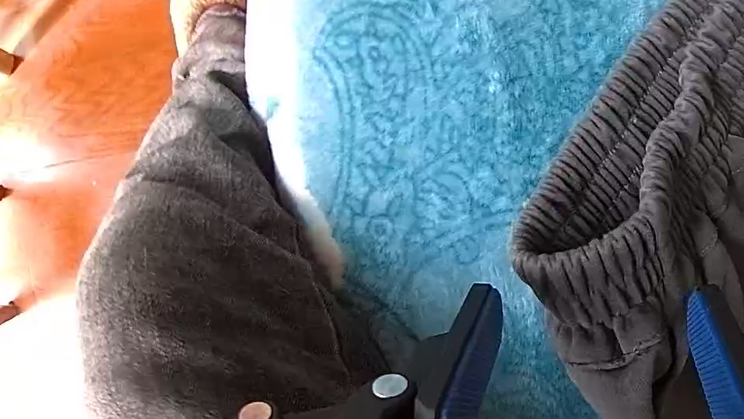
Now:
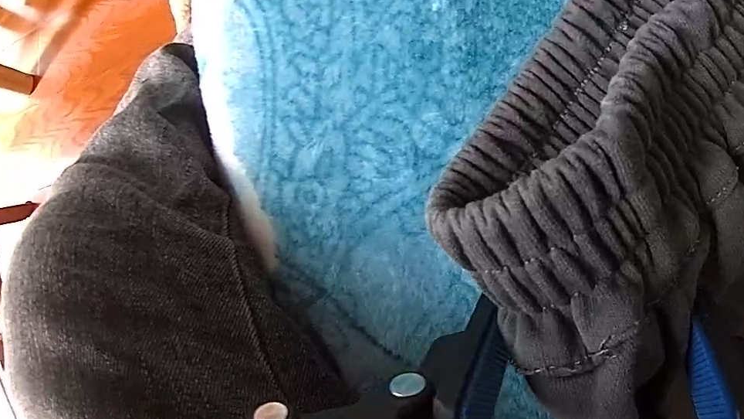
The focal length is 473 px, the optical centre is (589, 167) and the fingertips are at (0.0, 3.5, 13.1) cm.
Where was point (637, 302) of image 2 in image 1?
[657, 321]
